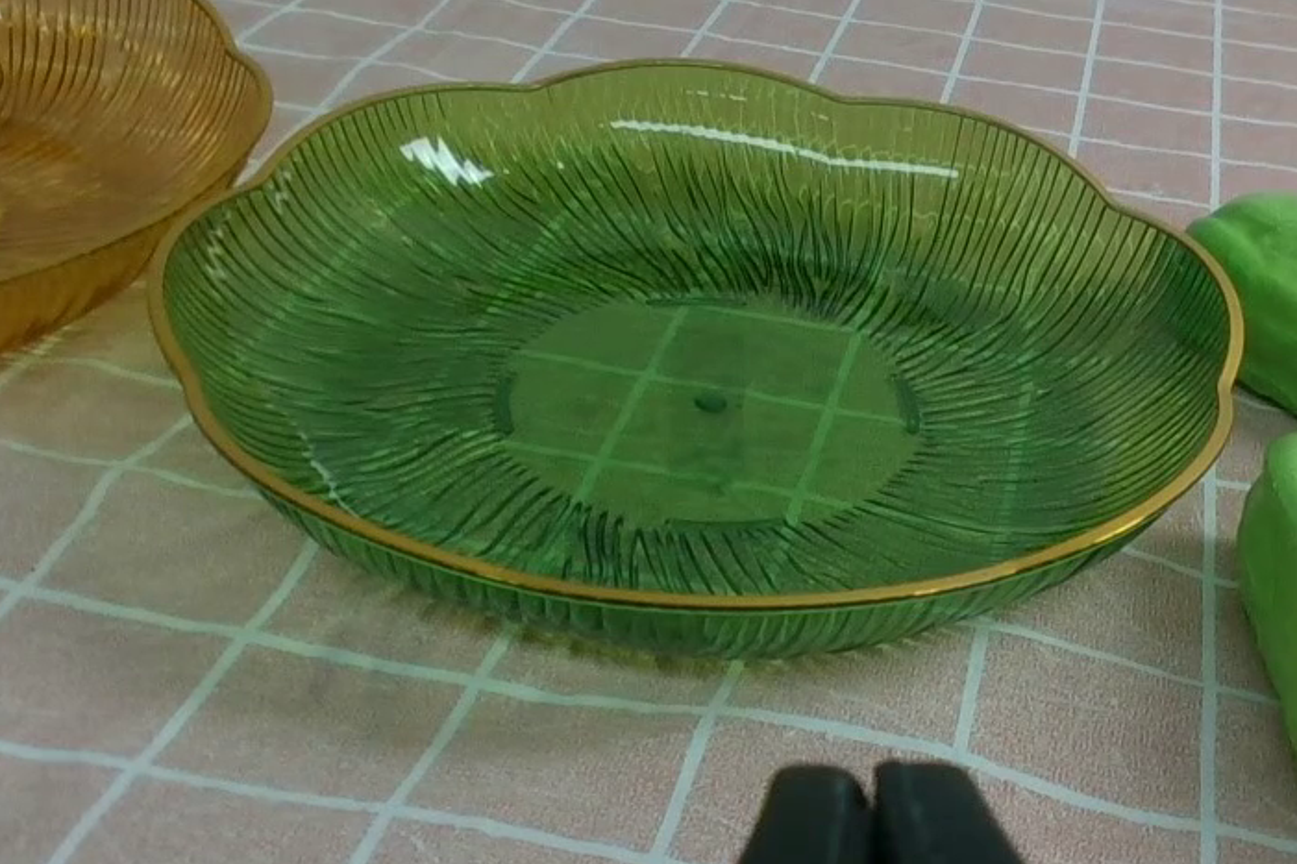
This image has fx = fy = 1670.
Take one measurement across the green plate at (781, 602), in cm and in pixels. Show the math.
True span ~ 23.8 cm
Edge pixels: (160, 260), (1214, 461)
Span in the image = sqrt((1214 - 160)**2 + (461 - 260)**2) = 1073 px
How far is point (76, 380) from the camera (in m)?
0.41
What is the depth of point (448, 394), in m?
0.42
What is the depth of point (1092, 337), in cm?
44.5
